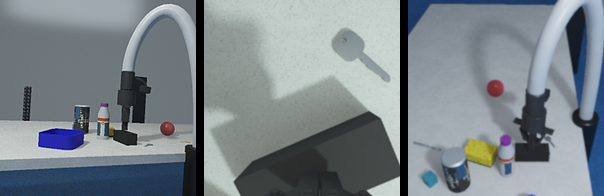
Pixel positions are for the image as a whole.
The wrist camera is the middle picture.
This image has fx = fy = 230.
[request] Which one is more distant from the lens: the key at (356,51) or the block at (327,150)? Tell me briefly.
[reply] Probably the key.
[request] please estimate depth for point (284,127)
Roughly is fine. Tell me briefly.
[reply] 187 millimeters.
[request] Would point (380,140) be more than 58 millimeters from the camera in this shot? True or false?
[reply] true
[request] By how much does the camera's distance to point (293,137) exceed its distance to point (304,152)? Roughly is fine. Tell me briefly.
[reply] Point (293,137) is farther by 40 millimeters.
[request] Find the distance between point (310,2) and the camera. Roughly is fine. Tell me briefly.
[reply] Around 179 millimeters.
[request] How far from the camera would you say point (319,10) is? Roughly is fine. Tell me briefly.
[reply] About 179 millimeters.
